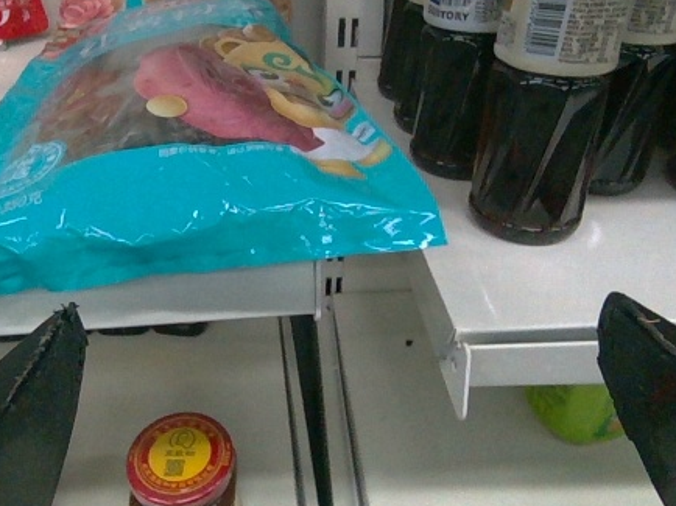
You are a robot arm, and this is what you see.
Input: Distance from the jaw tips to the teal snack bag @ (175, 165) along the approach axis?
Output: 6.0 in
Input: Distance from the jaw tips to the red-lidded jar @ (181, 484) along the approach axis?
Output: 6.9 in
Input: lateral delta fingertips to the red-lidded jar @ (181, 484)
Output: left 2.8 in
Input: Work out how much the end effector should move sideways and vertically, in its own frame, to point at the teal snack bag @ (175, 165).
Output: left 2.0 in; down 1.9 in
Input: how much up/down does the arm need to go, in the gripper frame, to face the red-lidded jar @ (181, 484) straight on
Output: down 11.4 in
